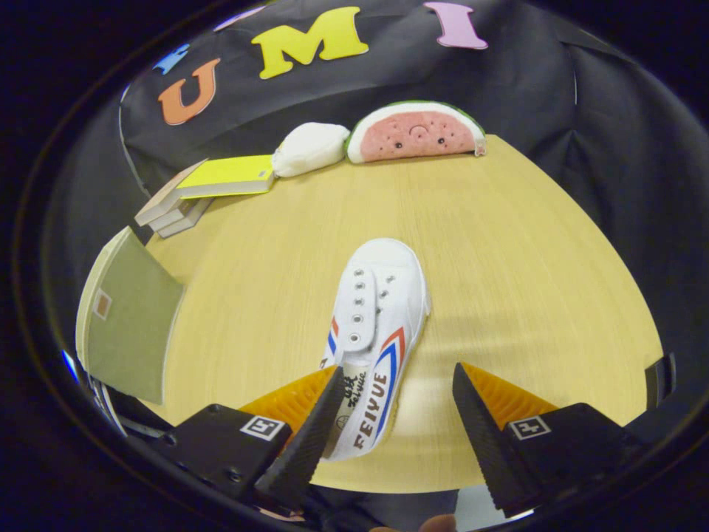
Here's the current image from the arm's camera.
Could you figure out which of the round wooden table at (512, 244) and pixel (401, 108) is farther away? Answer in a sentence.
Pixel (401, 108), it's more distant.
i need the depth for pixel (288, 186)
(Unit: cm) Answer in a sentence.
I'd say 51.8 centimetres.
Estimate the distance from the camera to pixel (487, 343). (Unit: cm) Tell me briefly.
Somewhere near 19.4 centimetres.
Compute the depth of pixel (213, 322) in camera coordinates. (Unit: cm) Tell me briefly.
About 30.9 centimetres from the camera.
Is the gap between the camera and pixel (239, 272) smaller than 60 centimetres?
yes
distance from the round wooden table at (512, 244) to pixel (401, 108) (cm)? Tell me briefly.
38.4 centimetres or so.
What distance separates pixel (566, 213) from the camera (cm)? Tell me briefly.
26.3 centimetres, roughly.
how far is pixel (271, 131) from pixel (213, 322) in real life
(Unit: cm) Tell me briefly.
Straight line: 71.1 centimetres.
